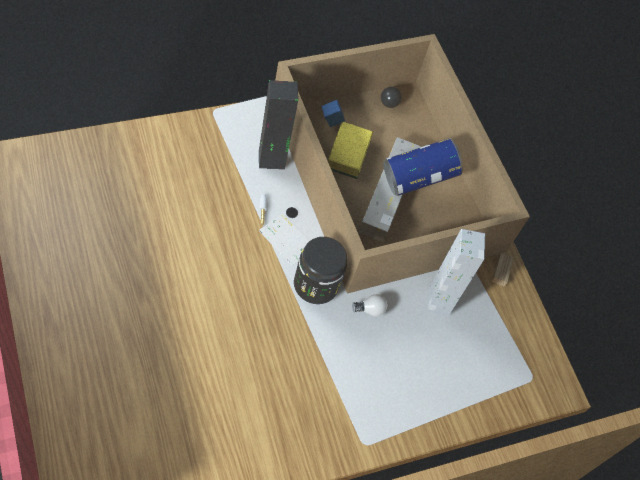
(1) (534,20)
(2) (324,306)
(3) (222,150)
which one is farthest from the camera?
(1) (534,20)

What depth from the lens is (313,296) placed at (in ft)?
4.762

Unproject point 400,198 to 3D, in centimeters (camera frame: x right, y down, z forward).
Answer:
(13.8, -7.1, 155.8)

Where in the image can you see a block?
[502,269]

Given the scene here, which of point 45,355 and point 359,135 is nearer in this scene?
point 45,355

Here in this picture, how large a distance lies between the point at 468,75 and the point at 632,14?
0.699 m

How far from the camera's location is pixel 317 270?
4.576ft

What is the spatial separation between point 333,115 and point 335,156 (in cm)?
7.8

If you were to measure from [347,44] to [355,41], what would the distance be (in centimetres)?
3.0

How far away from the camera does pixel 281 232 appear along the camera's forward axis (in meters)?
1.537

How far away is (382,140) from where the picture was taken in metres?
1.663

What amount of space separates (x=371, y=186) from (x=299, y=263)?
25.9 cm

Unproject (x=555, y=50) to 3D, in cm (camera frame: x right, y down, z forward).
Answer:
(77.1, -62.0, 298.1)

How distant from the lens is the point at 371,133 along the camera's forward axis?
1.628m

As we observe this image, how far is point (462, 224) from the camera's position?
1.596m

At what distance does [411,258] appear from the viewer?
4.800 ft

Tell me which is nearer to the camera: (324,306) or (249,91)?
(324,306)

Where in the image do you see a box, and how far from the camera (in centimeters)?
(384,200), 155.2 centimeters

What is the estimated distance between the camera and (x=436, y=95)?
1674mm
